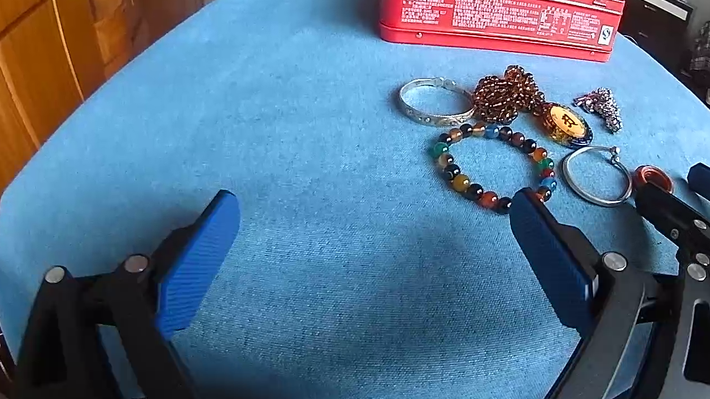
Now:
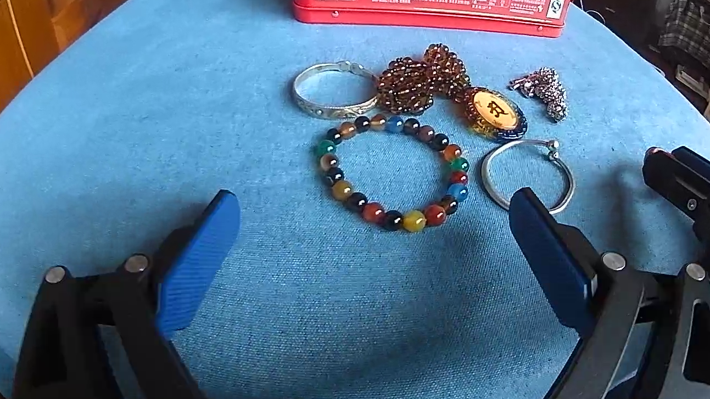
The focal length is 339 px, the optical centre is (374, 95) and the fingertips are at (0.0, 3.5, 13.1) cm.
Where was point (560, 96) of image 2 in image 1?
[615, 111]
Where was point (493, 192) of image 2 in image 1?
[574, 186]
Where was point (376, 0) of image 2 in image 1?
[456, 24]
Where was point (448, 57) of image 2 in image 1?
[525, 77]
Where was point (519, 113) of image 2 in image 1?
[586, 124]
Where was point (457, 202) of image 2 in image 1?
[550, 191]
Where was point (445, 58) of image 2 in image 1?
[523, 78]
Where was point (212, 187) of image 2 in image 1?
[342, 183]
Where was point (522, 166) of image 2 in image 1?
[591, 166]
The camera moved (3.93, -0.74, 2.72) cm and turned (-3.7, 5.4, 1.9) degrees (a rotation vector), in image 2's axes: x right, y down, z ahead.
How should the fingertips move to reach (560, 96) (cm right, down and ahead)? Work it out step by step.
In image 1: (615, 111)
Lens distortion: too large to triangulate
Depth ≈ 18.6 cm
Right of the camera ≈ 11.4 cm
Down from the camera ≈ 0.1 cm
From the fingertips = (right, down, depth) - fingertips = (11.4, 0.1, 18.6) - (0.0, 3.5, 13.1) = (11.4, -3.4, 5.5) cm
Would the fingertips close on that exact spot? no
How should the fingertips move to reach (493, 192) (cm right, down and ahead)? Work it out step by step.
In image 1: (574, 186)
Lens distortion: too large to triangulate
Depth ≈ 13.0 cm
Right of the camera ≈ 4.9 cm
Down from the camera ≈ 4.0 cm
From the fingertips = (right, down, depth) - fingertips = (4.9, 4.0, 13.0) - (0.0, 3.5, 13.1) = (4.9, 0.5, -0.1) cm
Would the fingertips close on that exact spot? maybe
